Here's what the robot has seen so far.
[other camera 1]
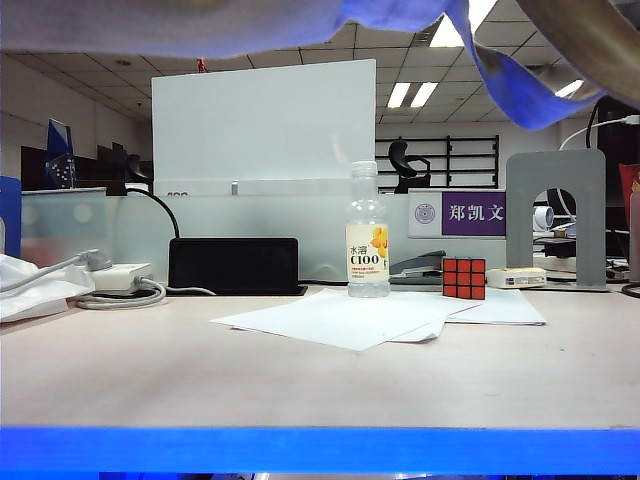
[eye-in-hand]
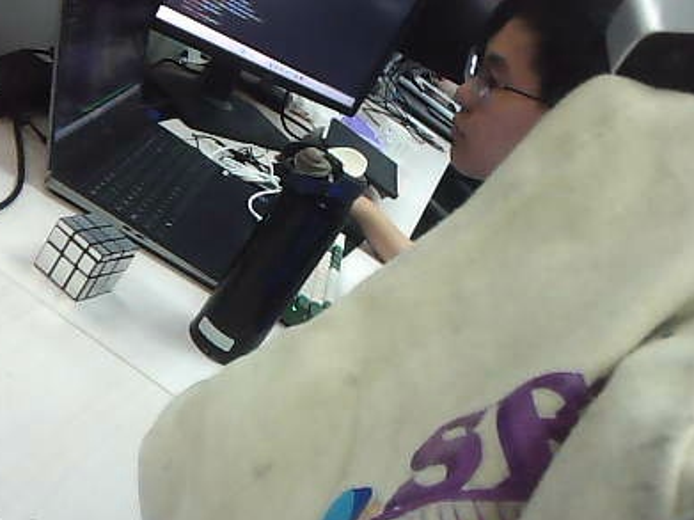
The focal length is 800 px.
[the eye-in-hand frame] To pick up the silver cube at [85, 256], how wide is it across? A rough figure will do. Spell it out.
eight centimetres

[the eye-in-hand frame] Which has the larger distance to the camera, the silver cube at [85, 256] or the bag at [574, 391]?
the silver cube

